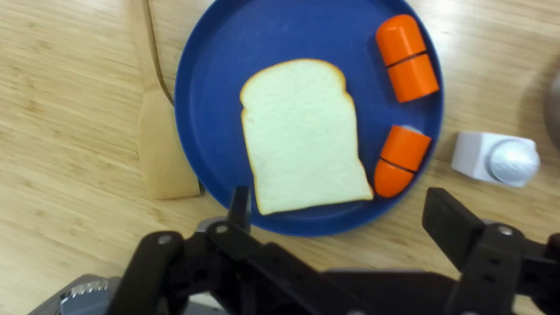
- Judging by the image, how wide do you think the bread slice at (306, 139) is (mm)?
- approximately 102 millimeters
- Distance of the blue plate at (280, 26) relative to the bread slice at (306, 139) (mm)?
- approximately 108 millimeters
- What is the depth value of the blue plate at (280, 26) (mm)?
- approximately 297 millimeters
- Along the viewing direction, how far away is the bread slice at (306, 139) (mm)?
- approximately 288 millimeters
